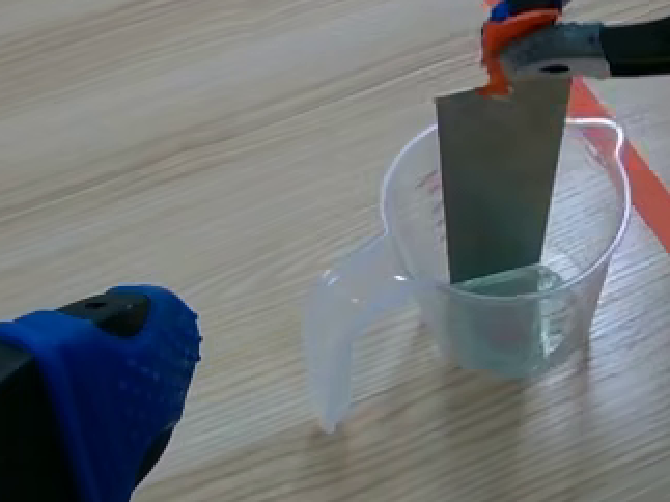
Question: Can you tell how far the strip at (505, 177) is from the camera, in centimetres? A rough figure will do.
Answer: I'd say 28 cm.

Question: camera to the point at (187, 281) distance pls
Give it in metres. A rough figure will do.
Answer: The camera is 0.41 m from the point at (187, 281).

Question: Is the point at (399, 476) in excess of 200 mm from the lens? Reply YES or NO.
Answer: YES

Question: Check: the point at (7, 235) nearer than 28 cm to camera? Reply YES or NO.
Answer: NO

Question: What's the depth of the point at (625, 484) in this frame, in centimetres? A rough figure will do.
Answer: 31 cm from the camera.

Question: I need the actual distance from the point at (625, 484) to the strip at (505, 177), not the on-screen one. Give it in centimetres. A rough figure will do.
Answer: 14 cm or so.

